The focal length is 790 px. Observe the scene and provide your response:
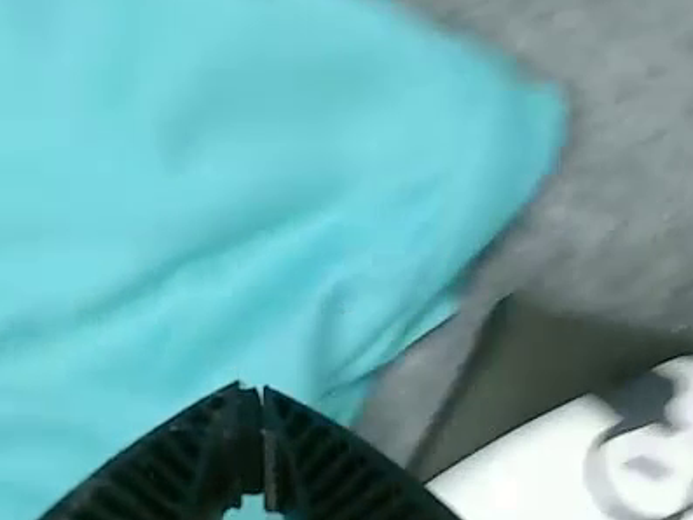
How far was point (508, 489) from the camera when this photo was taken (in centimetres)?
19.6

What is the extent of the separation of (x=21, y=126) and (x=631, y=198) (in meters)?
0.154

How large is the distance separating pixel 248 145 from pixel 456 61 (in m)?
0.054

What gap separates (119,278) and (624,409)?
130mm

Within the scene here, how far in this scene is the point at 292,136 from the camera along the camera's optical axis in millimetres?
196

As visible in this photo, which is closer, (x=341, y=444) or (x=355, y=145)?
(x=341, y=444)

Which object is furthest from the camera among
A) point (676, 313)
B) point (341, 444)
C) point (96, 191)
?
point (676, 313)

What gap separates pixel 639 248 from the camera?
21.6 centimetres

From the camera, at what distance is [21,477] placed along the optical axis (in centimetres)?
21.2

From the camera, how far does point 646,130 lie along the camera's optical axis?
20.8 cm

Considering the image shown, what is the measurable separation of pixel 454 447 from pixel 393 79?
9.8 centimetres

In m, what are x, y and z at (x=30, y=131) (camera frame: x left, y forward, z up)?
(0.075, 0.189, 0.031)

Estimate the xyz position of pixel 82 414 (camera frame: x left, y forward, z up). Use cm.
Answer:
(7.1, 20.9, -4.2)

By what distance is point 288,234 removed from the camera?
203 millimetres

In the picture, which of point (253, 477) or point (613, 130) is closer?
point (253, 477)

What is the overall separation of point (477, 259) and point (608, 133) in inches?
1.77

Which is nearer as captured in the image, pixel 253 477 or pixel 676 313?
pixel 253 477

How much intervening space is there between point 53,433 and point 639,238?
0.166m

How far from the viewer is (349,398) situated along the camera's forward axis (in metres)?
0.217

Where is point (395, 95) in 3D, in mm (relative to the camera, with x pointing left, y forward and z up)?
(-12, 197, 40)

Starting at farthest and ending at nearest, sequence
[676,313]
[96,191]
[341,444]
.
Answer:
[676,313], [96,191], [341,444]

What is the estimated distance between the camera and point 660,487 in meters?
0.194

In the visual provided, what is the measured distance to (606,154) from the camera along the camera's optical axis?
0.208m
